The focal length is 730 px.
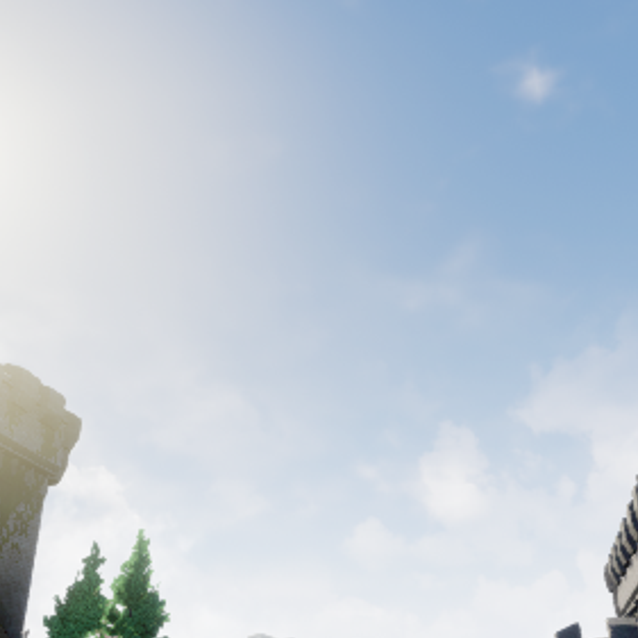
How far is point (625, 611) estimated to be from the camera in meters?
45.1

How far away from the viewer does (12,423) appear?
34.3 meters

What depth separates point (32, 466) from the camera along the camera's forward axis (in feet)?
116

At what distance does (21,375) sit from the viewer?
35081 mm

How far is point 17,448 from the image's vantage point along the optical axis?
1354 inches

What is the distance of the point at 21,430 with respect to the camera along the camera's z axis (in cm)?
3488
